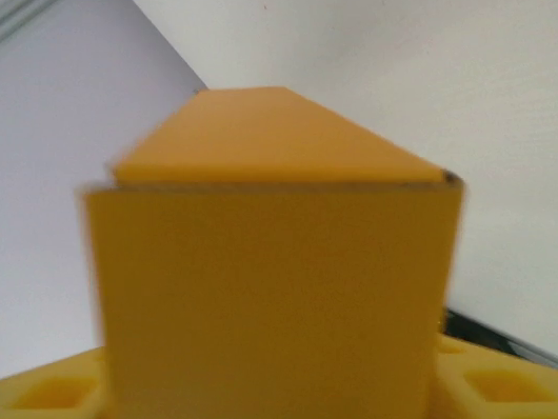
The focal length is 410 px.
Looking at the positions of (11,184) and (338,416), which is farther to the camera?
(11,184)

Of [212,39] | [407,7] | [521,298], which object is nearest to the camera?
[407,7]

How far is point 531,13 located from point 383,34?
89 mm

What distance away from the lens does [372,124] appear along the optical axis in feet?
1.061

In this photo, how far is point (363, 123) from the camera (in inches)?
13.07

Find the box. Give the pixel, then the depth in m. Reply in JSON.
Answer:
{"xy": [266, 300], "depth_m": 0.052}

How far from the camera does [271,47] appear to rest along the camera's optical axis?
0.366 metres

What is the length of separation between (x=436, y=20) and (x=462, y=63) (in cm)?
2.5

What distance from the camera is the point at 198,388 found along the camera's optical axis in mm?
56

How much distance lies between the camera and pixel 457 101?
22.3 centimetres

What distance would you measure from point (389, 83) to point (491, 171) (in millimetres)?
83

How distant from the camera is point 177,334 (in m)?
0.053

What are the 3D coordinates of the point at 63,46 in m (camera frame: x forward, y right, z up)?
(0.660, -0.354, 0.267)

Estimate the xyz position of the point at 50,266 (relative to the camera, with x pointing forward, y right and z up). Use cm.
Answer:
(68.7, -38.3, -9.6)

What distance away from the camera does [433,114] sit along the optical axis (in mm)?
249

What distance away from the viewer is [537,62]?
0.550 ft

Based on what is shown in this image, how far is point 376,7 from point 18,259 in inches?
27.29

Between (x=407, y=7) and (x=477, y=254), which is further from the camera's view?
(x=477, y=254)
